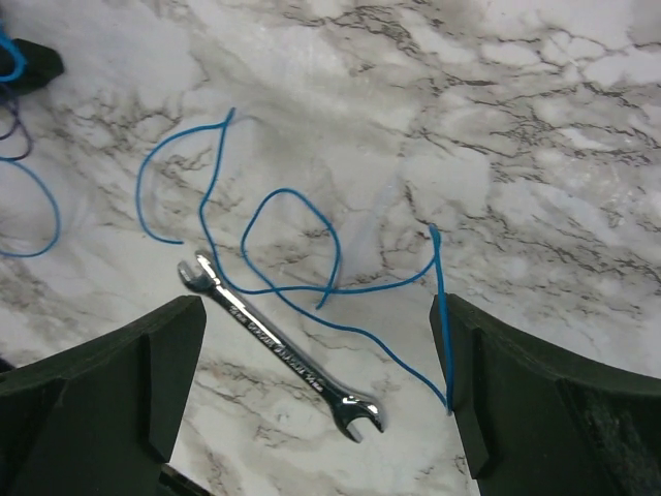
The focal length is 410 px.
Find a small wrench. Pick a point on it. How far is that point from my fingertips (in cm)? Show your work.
Where the fingertips would meet: at (316, 304), depth ≈ 14.9 cm
Small wrench: at (347, 405), depth ≈ 23.1 cm
Ahead = object depth − fingertip depth = 23.1 − 14.9 = 8.2 cm
Right of the fingertips ≈ 1.4 cm
Down from the fingertips ≈ 6.9 cm
Straight-line distance = √(ahead² + right² + down²) = √(8.2² + 1.4² + 6.9²) = 10.8 cm
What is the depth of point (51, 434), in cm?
6.9
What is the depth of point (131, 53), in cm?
21.9
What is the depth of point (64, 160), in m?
0.246
